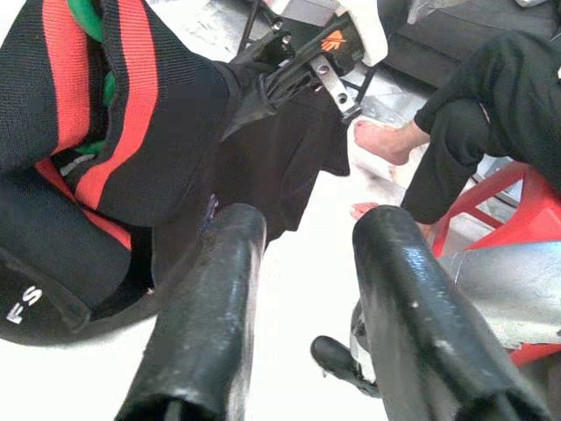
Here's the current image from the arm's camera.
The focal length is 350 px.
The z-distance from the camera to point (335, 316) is 34.0 in.
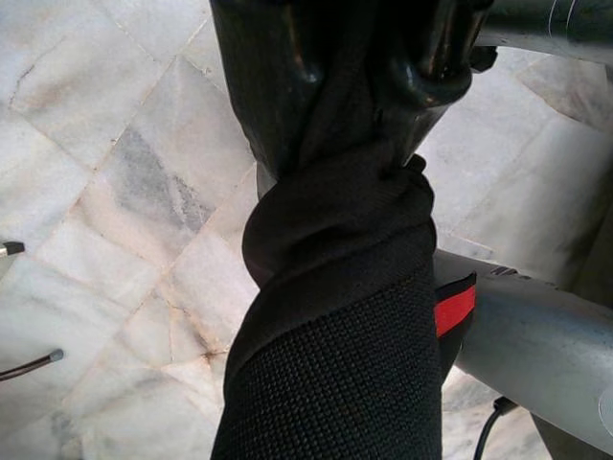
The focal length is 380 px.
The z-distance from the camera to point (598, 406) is 8.1 in.
